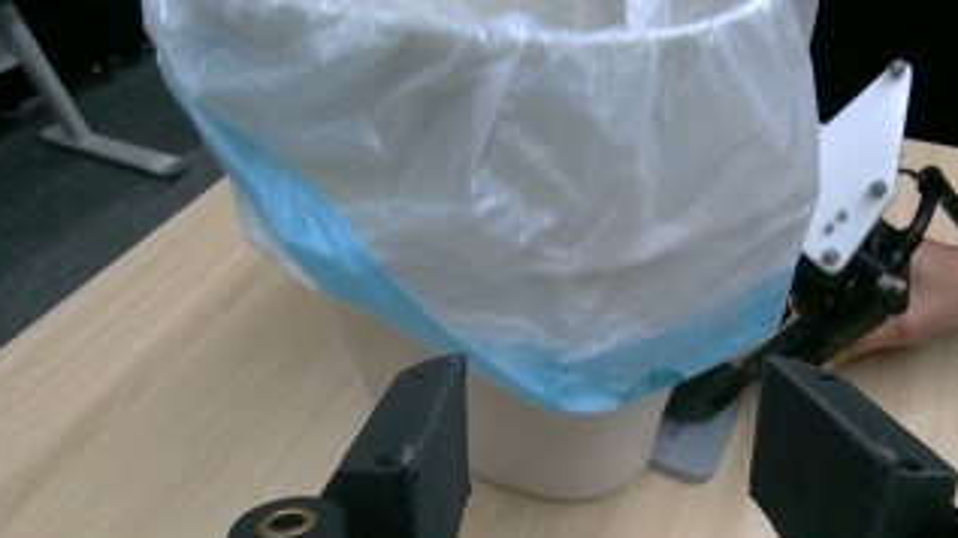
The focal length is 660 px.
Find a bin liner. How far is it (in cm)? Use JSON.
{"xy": [521, 170], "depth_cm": 17.2}
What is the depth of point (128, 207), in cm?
169.8
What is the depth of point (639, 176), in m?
0.173
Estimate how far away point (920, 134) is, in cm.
121.4
